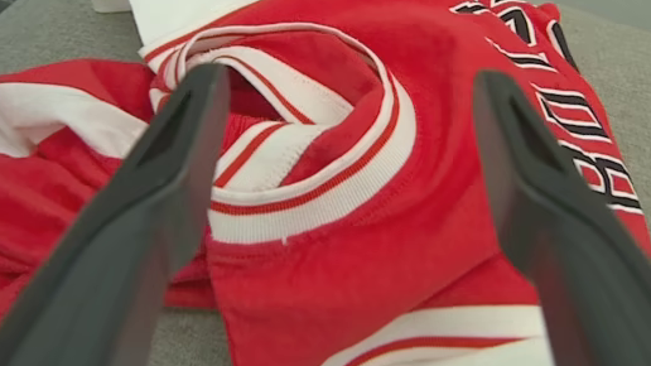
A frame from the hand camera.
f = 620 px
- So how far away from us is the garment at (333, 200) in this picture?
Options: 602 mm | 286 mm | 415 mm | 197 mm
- 197 mm
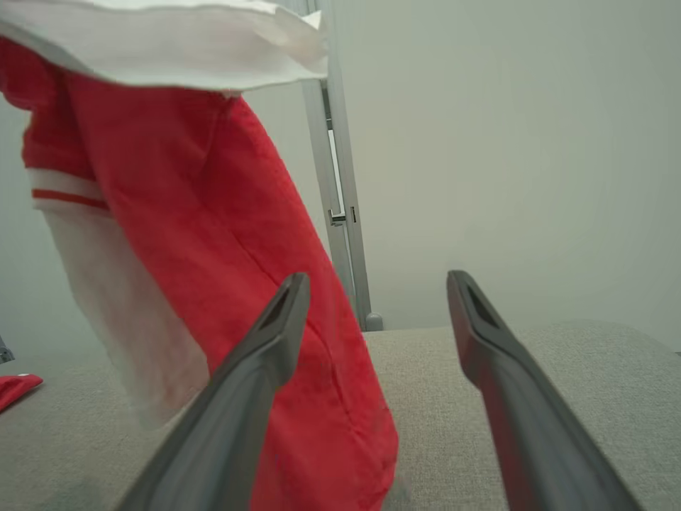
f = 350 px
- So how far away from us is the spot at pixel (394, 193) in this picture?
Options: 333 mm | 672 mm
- 672 mm
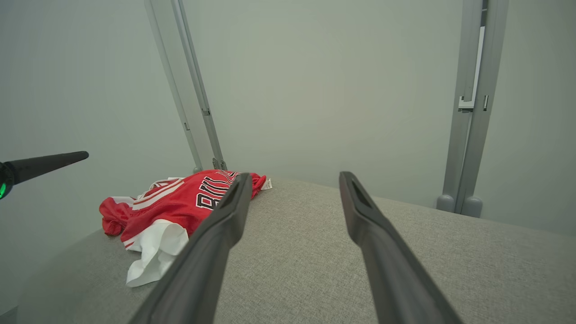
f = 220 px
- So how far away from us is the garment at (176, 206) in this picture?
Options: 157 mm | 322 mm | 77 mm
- 322 mm
